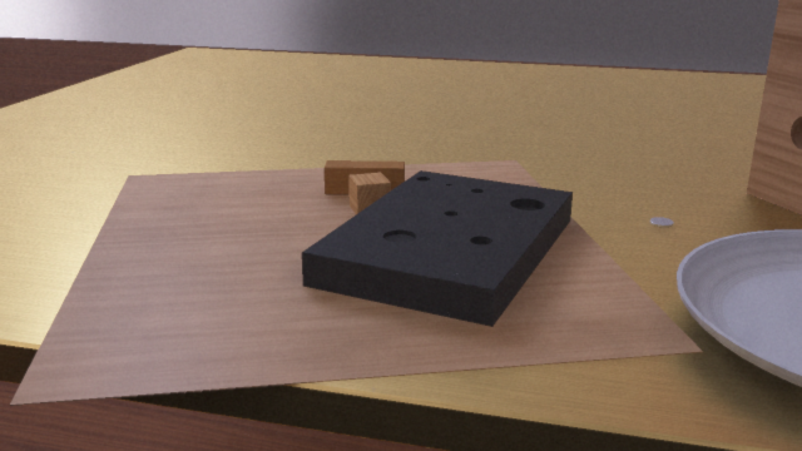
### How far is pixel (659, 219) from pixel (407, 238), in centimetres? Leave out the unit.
22.4

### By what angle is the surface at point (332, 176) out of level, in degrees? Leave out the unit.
90

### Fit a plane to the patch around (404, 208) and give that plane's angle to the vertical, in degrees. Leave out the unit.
90

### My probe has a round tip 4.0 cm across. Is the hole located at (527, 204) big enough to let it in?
nope

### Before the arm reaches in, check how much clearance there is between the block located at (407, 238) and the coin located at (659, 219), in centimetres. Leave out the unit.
6.4

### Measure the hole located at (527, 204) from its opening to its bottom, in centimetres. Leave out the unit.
0.7

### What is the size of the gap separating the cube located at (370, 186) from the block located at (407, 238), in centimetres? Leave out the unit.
0.5

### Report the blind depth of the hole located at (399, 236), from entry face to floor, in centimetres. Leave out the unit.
0.3

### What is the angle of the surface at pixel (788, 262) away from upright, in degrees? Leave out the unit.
70

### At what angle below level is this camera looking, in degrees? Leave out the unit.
21

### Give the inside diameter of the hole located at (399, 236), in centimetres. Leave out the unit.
2.3

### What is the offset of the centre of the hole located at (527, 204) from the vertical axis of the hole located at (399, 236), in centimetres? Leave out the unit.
11.7

